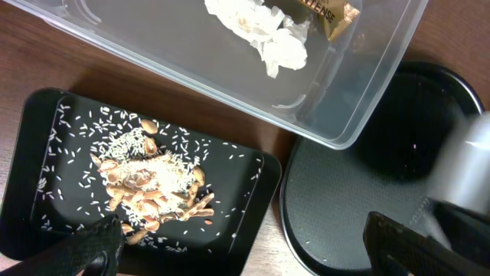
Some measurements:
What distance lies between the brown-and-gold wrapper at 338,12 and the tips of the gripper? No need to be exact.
277 millimeters away.
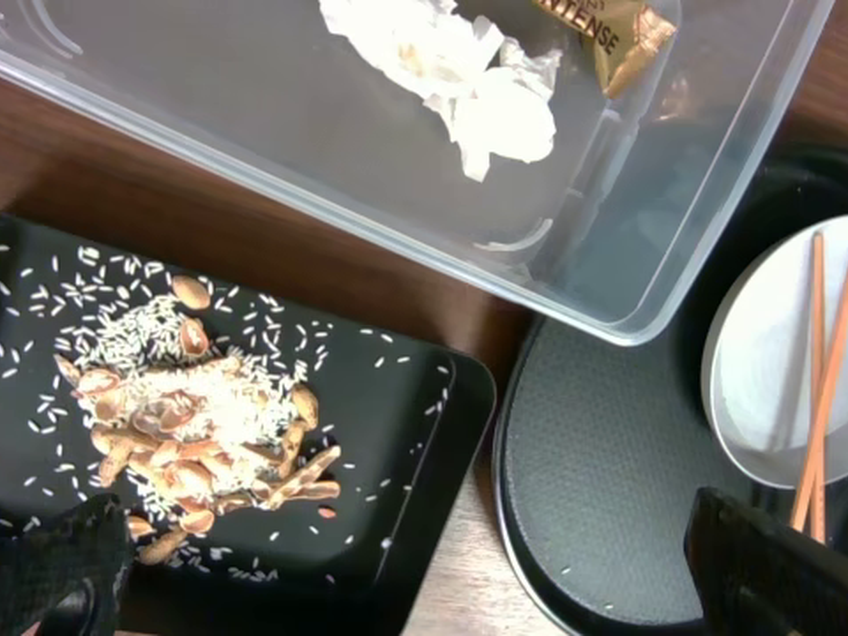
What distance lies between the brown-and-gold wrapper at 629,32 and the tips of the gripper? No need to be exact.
277 millimeters away.
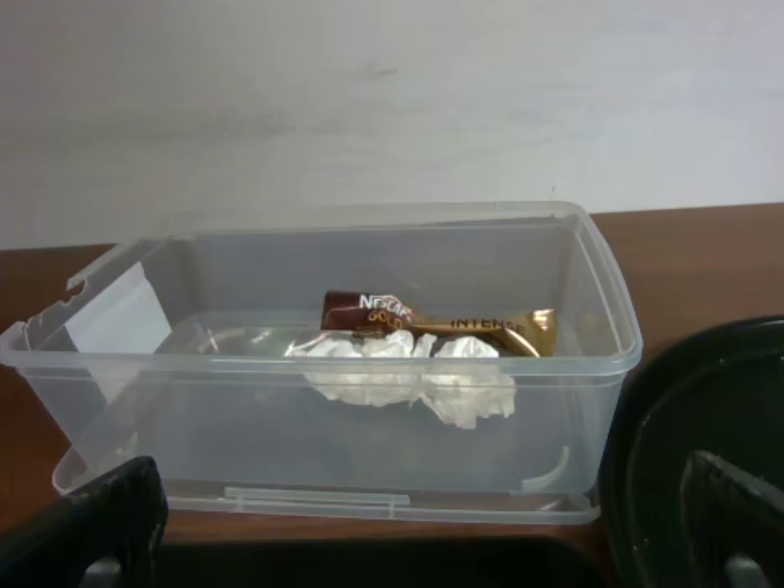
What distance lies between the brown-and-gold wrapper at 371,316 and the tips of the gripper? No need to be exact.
286 millimeters away.
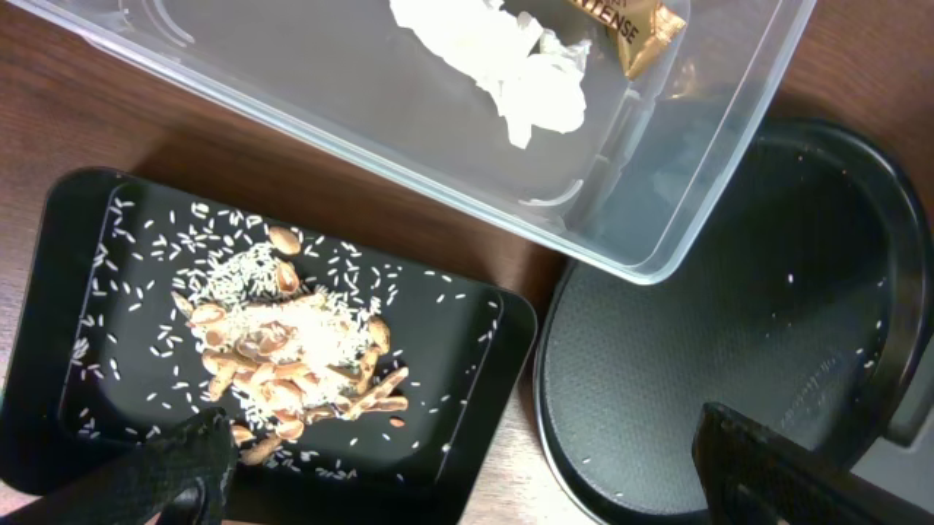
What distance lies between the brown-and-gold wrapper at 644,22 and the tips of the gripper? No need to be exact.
277 millimeters away.
